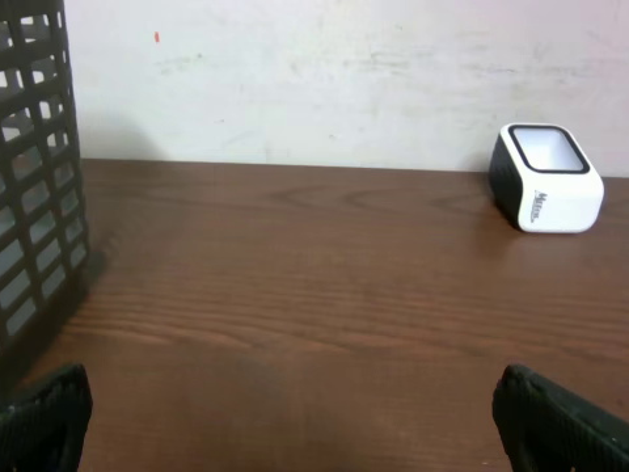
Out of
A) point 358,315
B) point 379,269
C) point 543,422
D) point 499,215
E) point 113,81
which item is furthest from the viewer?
point 113,81

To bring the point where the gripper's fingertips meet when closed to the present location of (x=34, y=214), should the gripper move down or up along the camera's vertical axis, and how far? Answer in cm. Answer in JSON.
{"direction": "up", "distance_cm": 4.7}

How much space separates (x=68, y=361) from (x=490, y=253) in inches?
15.48

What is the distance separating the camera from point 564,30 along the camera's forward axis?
51.7cm

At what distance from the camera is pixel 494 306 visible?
37.5 cm

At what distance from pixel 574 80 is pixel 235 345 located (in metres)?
0.526

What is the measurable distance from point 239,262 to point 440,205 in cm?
26.2

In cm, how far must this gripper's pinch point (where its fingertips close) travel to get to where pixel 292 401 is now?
20.3

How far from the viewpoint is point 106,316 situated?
13.30 inches

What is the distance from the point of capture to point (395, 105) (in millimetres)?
560

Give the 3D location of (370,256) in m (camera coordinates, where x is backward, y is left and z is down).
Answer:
(-0.429, -0.055, 0.020)

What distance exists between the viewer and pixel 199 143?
0.588m

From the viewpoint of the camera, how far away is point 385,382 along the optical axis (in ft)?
0.987

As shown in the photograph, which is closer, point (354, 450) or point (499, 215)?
point (354, 450)

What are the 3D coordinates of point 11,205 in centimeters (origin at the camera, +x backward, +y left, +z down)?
(-23.2, 17.4, -1.8)

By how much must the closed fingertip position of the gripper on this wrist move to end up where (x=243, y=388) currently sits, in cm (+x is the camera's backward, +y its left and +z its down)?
(-19.4, 4.3, 7.1)

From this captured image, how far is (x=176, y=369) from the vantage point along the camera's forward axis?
0.298 meters

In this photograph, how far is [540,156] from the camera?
0.480m

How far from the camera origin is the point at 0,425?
0.067m

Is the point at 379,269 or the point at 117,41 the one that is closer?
the point at 379,269

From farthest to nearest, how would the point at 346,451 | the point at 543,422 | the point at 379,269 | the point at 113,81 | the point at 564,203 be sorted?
the point at 113,81 → the point at 564,203 → the point at 379,269 → the point at 346,451 → the point at 543,422

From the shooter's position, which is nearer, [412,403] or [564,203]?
[412,403]

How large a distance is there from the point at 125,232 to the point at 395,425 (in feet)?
1.085

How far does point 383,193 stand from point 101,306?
0.350 metres

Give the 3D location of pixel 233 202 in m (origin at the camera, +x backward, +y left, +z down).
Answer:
(-0.510, 0.098, -0.040)

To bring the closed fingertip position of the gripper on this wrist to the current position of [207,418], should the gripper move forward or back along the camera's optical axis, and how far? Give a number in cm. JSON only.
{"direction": "forward", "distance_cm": 17.2}

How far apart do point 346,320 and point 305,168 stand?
0.305 metres
